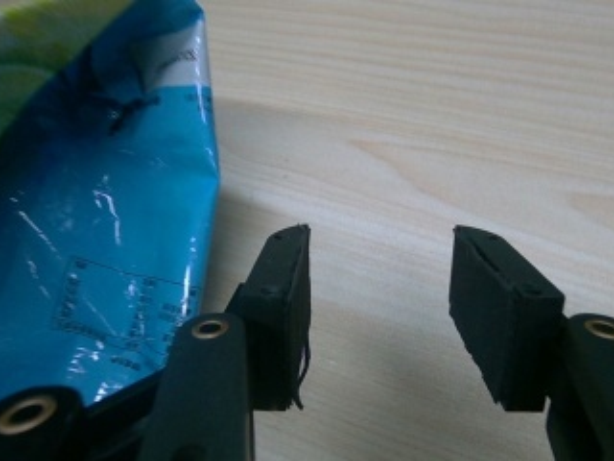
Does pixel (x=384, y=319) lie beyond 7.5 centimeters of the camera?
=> Yep.
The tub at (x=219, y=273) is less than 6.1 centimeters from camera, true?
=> Tub not visible.
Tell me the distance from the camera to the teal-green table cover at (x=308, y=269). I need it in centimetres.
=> Not in frame.
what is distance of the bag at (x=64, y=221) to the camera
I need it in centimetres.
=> 14.1 centimeters.
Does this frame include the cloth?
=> Nope.
